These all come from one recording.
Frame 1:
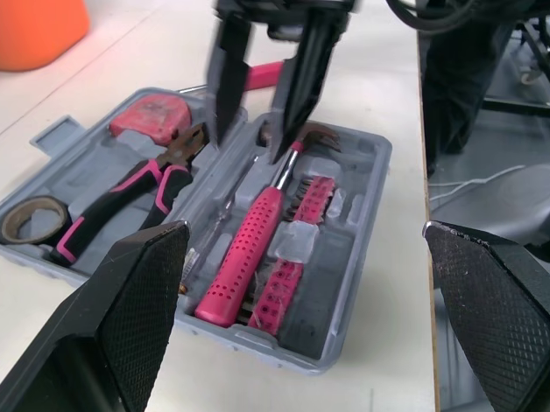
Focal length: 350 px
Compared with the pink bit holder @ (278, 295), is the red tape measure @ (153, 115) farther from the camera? Yes.
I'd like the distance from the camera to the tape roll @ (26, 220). 23.2 cm.
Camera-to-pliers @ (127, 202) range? 24.9 cm.
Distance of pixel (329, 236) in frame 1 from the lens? 23.6 cm.
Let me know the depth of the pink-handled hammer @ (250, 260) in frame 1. 20.6 cm.
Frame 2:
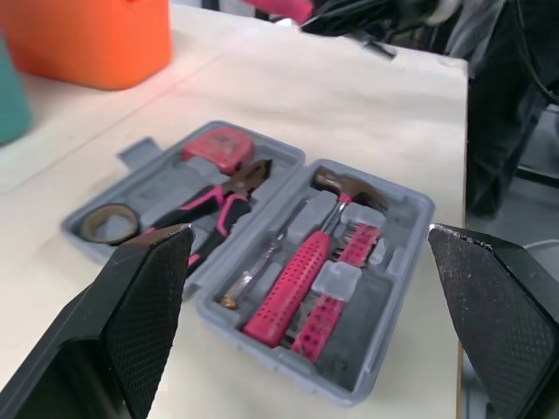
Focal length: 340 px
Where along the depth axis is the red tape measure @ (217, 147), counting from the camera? 33.6 cm.
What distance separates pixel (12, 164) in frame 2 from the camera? 32.3 cm.
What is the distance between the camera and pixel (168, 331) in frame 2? 8.1 cm.
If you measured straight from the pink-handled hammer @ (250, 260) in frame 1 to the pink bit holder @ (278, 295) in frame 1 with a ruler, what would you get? 2.6 cm.
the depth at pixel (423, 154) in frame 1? 31.4 cm.
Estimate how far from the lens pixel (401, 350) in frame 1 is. 19.3 cm.
